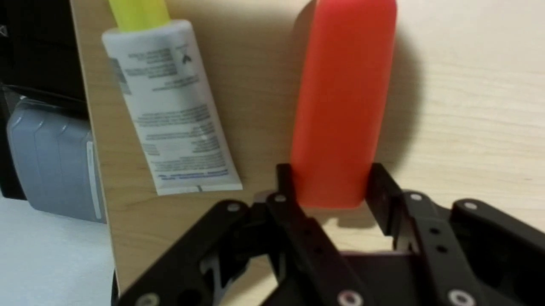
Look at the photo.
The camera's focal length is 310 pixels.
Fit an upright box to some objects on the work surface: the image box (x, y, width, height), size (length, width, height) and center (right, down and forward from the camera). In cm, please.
- white tube: [103, 20, 139, 175], [9.5, 4.7, 2.7], [-4.9, -1.5, 16.3] cm

